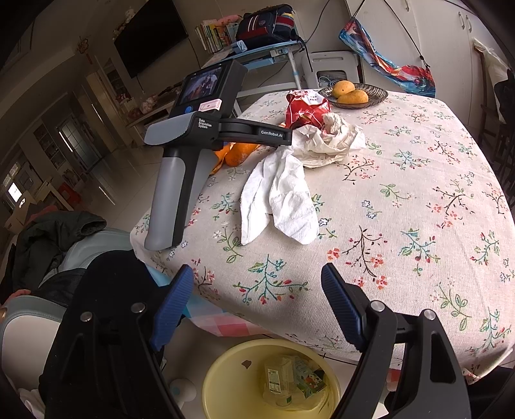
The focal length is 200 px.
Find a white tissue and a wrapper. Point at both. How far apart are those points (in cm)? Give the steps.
White tissue: pixel (280, 199), depth ≈ 18.4 cm
Wrapper: pixel (332, 141), depth ≈ 20.2 cm
Difference across the image ≈ 9.3 cm
Depth difference = 20.2 - 18.4 = 1.8 cm
Distance = sqrt(difference across the image^2 + depth difference^2) = sqrt(9.3^2 + 1.8^2) = 9.5 cm
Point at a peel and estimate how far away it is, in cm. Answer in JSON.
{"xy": [240, 153], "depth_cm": 27.1}
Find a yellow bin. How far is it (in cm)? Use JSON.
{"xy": [232, 377], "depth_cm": 28.8}
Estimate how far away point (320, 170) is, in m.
0.216
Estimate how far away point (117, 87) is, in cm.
203.3
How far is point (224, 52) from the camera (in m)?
1.002
